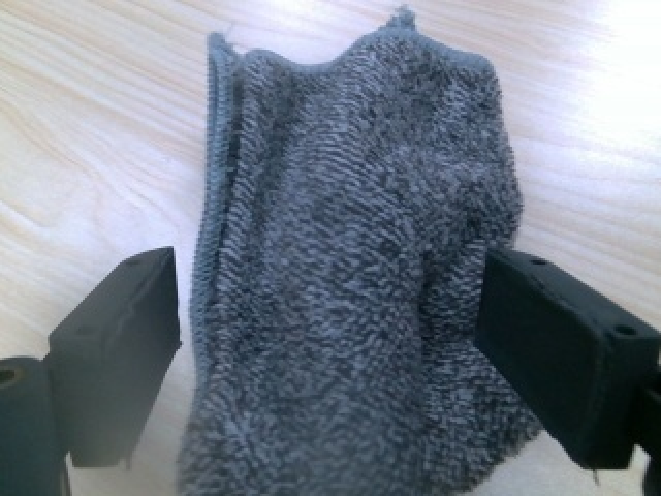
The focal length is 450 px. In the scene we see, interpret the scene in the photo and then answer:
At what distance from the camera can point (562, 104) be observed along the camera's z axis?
200 millimetres

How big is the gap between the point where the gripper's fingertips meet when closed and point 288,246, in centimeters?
1.2

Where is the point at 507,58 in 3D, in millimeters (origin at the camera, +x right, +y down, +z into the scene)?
(80, -87, 213)

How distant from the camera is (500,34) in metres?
0.22

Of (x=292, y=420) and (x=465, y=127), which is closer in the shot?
(x=292, y=420)

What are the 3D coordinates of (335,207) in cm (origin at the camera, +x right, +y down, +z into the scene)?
(0.1, -1.0, 11.3)

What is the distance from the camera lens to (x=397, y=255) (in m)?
0.11

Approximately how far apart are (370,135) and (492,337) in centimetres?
5.1

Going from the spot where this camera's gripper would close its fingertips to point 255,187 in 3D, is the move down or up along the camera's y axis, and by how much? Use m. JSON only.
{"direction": "up", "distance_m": 0.023}

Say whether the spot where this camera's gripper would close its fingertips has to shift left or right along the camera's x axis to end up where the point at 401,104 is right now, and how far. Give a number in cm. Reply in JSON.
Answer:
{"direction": "right", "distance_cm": 2.0}

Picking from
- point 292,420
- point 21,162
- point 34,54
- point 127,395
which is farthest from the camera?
point 34,54

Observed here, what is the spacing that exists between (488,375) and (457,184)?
4.4 cm

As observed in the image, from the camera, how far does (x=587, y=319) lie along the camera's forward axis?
0.233 feet

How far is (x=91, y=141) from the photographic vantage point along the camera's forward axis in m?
0.18

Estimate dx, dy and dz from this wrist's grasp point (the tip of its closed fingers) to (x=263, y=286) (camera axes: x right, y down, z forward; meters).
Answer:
(-0.017, 0.004, 0.009)

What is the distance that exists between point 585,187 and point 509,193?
0.08m

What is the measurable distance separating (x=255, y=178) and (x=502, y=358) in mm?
73

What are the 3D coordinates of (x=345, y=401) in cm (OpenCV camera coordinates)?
(0.3, 3.3, 9.6)

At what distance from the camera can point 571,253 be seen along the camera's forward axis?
16.6cm

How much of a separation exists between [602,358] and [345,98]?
7.8 centimetres

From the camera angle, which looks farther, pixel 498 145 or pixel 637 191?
pixel 637 191

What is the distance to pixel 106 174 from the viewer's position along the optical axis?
0.574ft

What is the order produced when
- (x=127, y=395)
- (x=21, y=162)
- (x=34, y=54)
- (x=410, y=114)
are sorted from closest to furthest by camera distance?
1. (x=127, y=395)
2. (x=410, y=114)
3. (x=21, y=162)
4. (x=34, y=54)

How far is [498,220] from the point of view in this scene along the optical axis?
11.8 centimetres

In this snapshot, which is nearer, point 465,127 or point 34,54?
point 465,127

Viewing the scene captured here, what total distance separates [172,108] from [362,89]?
114 millimetres

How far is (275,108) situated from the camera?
0.438ft
